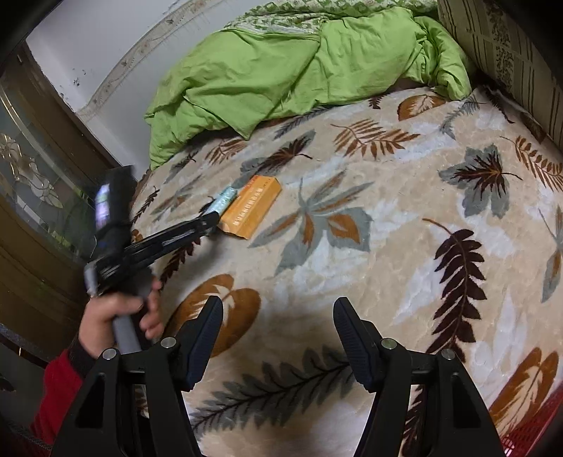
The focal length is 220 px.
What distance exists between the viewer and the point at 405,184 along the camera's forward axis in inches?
9.21

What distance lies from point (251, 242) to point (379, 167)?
0.208 metres

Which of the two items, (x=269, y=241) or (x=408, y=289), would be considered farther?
(x=269, y=241)

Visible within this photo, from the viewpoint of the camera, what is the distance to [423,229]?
0.633 ft

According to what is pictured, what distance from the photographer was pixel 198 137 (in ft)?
1.996

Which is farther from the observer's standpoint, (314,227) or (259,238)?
(259,238)

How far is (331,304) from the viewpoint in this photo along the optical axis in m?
0.196

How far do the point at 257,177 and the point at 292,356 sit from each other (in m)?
0.259

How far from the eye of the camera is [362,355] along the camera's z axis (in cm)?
7.4

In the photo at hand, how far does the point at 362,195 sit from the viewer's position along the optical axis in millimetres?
255

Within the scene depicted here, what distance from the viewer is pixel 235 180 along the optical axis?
0.391 meters

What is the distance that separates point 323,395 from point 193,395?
147 millimetres

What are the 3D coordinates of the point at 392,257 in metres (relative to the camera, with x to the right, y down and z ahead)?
(0.115, 0.015, 0.194)

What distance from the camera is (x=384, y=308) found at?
6.71 inches

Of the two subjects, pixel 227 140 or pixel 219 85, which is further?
pixel 227 140

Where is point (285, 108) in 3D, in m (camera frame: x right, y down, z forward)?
(0.020, -0.336, 0.467)

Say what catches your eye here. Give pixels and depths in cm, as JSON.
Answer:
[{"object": "green quilt", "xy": [282, 70], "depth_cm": 39.8}]

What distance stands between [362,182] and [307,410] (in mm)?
272
